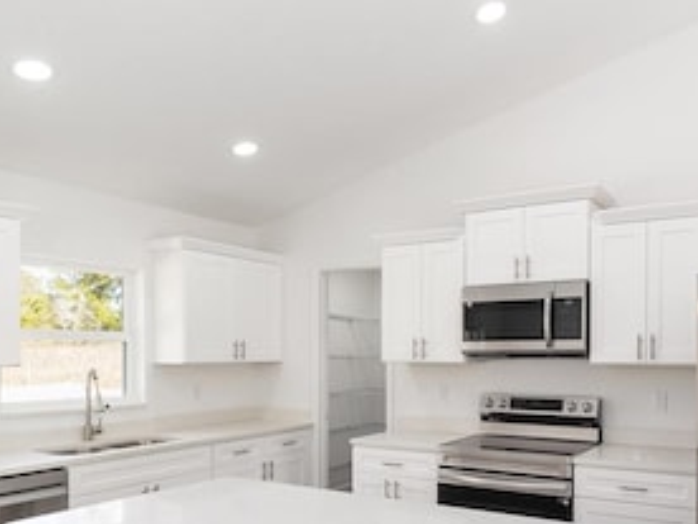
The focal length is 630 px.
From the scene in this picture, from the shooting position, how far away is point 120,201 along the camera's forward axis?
15.3 ft

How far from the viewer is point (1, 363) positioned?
11.7ft

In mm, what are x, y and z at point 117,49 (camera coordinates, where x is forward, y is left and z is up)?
(3175, 979, 902)

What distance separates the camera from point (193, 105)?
146 inches

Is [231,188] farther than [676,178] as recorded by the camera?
Yes

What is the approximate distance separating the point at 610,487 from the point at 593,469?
0.40ft

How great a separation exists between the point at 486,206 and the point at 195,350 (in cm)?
225

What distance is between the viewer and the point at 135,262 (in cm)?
470

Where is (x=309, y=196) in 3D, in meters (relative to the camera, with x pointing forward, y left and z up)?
(5.21, 0.26, 0.47)

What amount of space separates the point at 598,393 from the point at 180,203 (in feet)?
10.6

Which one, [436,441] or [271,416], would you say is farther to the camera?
[271,416]

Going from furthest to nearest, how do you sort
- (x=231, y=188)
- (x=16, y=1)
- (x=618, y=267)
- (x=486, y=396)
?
(x=231, y=188)
(x=486, y=396)
(x=618, y=267)
(x=16, y=1)

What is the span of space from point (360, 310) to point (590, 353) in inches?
102

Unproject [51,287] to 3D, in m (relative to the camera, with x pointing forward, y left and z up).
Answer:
(4.33, 1.81, -0.21)

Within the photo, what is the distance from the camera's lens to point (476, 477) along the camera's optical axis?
3.28 metres

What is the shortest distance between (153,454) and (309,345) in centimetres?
164

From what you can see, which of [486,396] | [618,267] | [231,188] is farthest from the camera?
[231,188]

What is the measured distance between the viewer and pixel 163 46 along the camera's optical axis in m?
3.20

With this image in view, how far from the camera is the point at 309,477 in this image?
4.97 m

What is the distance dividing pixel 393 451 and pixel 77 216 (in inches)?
98.3

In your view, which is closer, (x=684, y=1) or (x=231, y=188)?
(x=684, y=1)

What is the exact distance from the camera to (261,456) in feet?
15.0

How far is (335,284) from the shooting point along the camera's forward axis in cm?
535
